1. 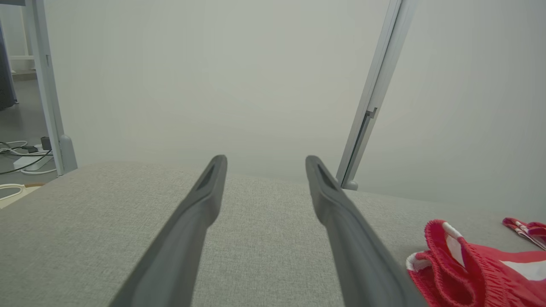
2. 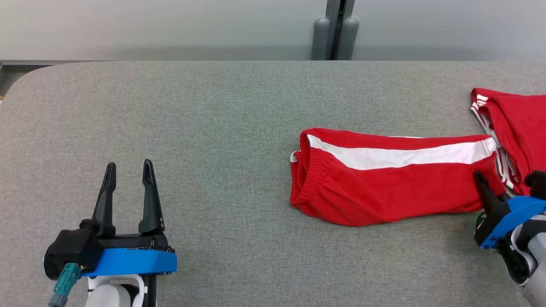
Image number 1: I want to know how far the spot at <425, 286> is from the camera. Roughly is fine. 22 cm
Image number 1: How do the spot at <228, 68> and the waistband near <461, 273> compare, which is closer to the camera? The waistband near <461, 273>
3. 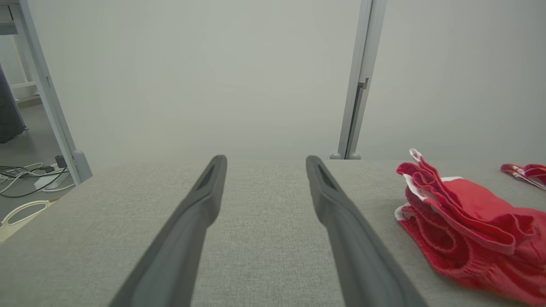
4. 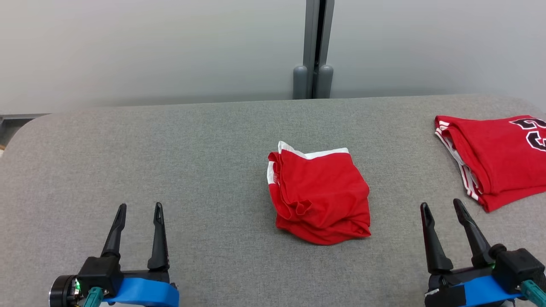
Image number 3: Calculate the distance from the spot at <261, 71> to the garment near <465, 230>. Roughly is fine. 61 cm
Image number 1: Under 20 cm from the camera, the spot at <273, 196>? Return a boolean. False
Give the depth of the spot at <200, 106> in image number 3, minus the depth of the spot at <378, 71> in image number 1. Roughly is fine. 10 cm
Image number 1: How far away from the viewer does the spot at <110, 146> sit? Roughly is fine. 76 cm
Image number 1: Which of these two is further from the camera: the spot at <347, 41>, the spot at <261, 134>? The spot at <261, 134>
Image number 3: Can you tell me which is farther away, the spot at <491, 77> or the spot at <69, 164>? The spot at <69, 164>
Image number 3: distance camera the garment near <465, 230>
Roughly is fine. 18 cm
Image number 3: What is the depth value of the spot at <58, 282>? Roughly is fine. 20 cm
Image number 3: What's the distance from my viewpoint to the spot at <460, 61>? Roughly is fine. 63 cm
